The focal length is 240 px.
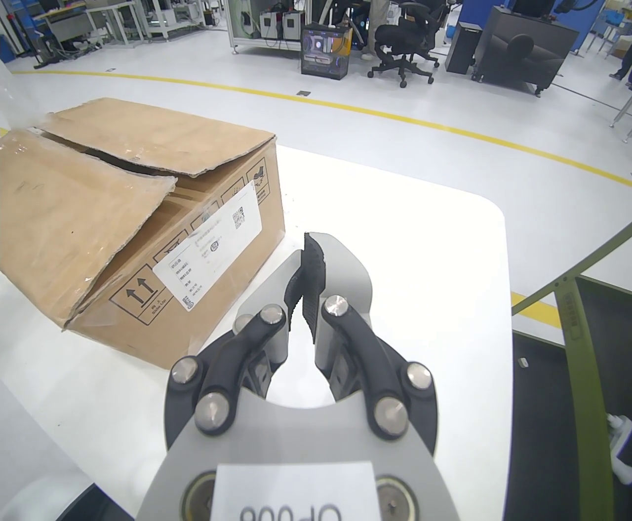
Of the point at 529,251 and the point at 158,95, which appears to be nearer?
the point at 529,251

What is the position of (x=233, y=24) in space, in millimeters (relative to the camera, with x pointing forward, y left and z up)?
(2752, 905, 2826)

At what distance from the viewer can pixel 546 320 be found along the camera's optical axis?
87.8cm

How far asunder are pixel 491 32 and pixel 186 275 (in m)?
3.579

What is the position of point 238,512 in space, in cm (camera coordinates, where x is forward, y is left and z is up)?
(4.4, 1.4, -5.2)

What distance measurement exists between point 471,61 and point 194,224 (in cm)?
374.7

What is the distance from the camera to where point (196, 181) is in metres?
0.206

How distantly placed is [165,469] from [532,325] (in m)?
1.254

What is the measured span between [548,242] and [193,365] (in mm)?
1673

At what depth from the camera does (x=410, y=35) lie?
2.096 meters

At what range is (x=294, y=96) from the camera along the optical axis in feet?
7.016

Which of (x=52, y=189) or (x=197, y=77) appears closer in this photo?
(x=52, y=189)

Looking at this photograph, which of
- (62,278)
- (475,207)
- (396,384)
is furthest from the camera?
(475,207)

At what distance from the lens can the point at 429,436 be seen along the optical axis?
5.7cm

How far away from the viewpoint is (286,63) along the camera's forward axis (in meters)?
2.683

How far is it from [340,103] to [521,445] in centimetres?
237.2

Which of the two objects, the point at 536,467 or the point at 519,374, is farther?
the point at 519,374

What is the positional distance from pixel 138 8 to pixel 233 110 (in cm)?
355.0

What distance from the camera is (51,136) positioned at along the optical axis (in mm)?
247

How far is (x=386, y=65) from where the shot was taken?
2364 millimetres

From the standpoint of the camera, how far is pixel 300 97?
212.5 centimetres

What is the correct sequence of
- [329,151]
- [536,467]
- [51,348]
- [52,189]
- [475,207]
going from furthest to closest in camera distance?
[329,151] → [536,467] → [475,207] → [51,348] → [52,189]

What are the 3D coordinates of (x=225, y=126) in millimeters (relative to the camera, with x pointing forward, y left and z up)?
(256, 90, 139)
